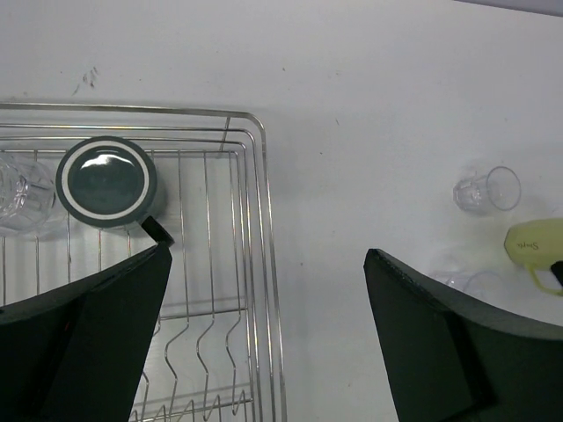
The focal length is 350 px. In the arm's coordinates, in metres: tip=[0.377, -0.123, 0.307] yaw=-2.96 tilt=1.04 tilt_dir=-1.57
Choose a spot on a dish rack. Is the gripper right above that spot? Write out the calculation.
Dish rack: at (214, 367)
Going straight down, the gripper lands at: (206, 255)
Offset right in the image ~ 0.015 m
Offset up in the image ~ -0.137 m
Image right, in the arm's axes = (cos(yaw), sin(yaw)) = (cos(-2.96), sin(-2.96)) = (-0.984, -0.181)
Image up, in the arm's axes = (-sin(yaw), cos(yaw)) = (0.181, -0.984)
Move = offset right * image right + offset up * image up = 0.015 * (-0.984, -0.181) + (-0.137) * (0.181, -0.984) = (-0.040, 0.132) m
Goal = tip + move = (0.377, -0.123) + (-0.040, 0.132) = (0.337, 0.009) m
Distance to move = sqrt((-0.040)**2 + 0.132**2) = 0.138 m
Lined up (within 0.02 m)? 0.138 >= 0.02, so no
